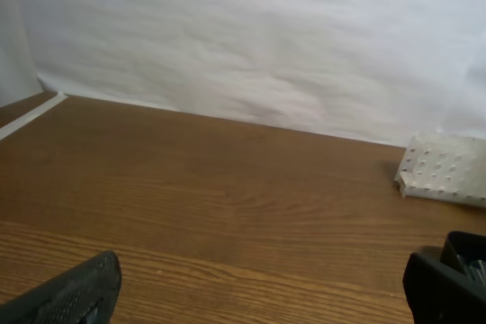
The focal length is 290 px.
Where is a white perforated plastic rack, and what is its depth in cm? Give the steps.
Location: (463, 170)
Opposite edges: (466, 204), (477, 139)
Size in pixels = sqrt((477 - 466)^2 + (204 - 139)^2) = 66 px
True size: about 10.1 cm
Distance = focal length * true size / size in pixels = 290 * 10.1 / 66 = 44.4 cm
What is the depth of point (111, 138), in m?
0.513
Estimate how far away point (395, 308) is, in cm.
28.4
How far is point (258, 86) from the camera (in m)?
0.600
